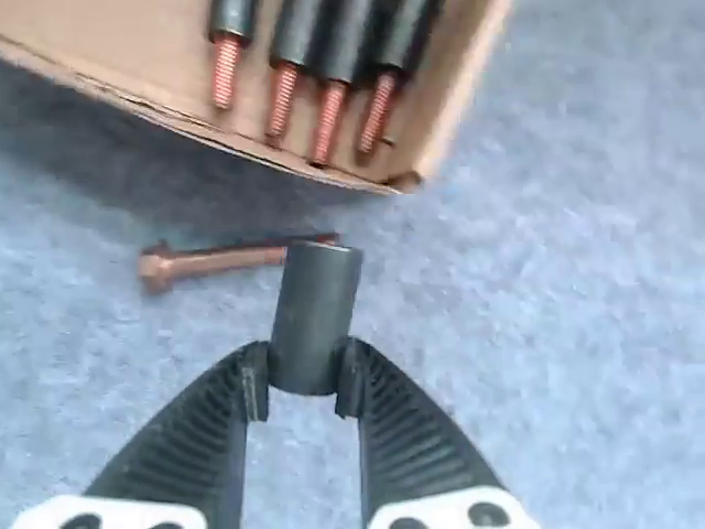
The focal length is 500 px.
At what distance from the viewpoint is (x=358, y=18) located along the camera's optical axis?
7.00 inches

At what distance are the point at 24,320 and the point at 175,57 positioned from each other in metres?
0.120

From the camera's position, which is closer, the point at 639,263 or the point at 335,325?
the point at 335,325

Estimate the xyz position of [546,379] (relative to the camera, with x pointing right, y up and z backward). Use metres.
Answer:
(0.084, -0.051, -0.208)

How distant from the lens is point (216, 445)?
0.296ft

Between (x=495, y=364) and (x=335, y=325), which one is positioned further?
(x=495, y=364)

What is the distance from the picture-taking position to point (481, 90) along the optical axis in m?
0.200

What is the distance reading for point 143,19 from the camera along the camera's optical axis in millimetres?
192

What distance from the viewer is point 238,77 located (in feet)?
0.636

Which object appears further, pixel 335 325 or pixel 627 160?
pixel 627 160

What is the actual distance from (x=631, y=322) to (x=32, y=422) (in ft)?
0.814

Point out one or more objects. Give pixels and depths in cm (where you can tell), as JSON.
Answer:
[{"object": "sleeve", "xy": [317, 298], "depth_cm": 12.2}, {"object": "loose bolt", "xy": [214, 260], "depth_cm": 19.1}, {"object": "cardboard box", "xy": [132, 99]}]

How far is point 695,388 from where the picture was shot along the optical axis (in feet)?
0.689

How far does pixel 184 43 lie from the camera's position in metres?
0.193

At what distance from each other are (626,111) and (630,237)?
0.165 feet

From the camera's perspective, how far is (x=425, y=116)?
0.514 feet

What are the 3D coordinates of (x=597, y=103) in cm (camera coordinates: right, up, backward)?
(10.1, 6.1, -20.1)

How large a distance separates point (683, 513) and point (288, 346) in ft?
0.667
